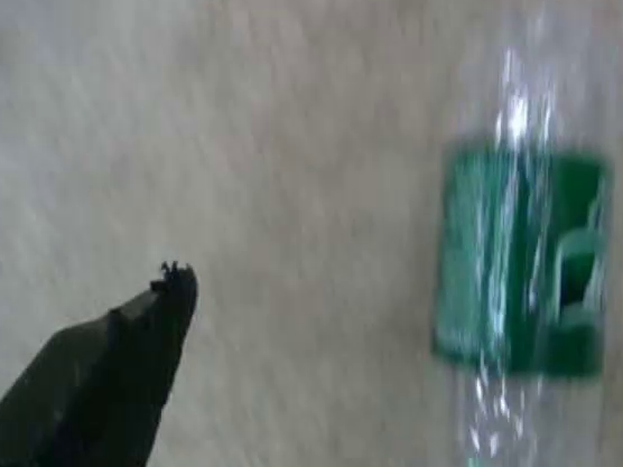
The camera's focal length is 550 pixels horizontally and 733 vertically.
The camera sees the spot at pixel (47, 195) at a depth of 27 cm.
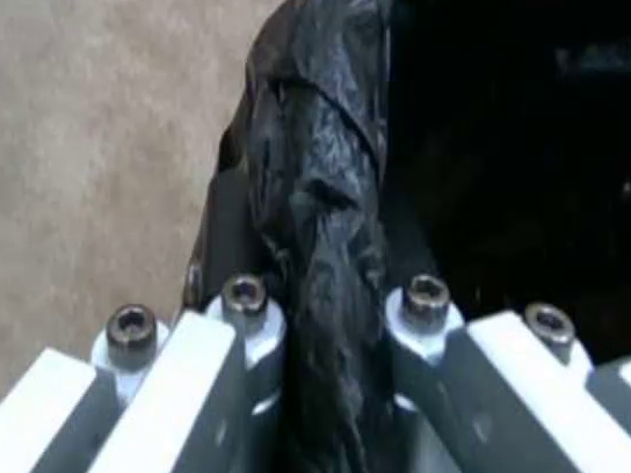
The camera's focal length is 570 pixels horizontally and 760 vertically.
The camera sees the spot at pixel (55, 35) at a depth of 57 cm.
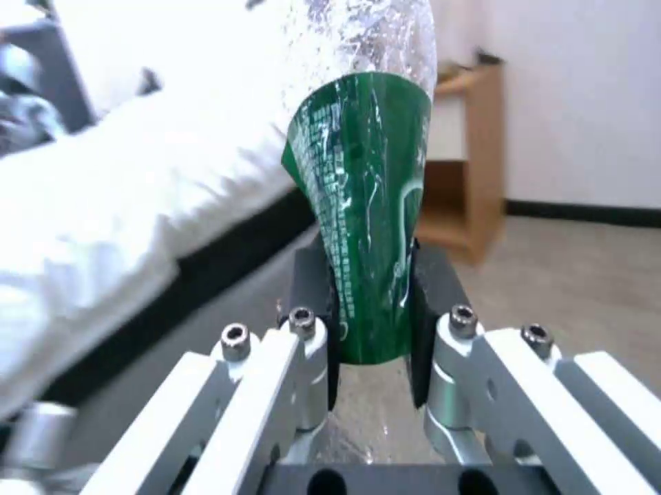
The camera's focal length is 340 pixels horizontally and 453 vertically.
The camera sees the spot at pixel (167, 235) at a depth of 75 cm.
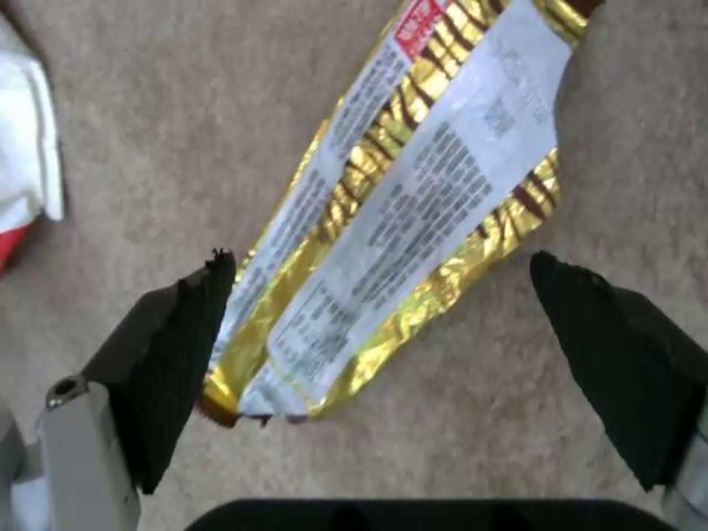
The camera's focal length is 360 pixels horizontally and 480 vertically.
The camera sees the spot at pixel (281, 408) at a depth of 17 cm.
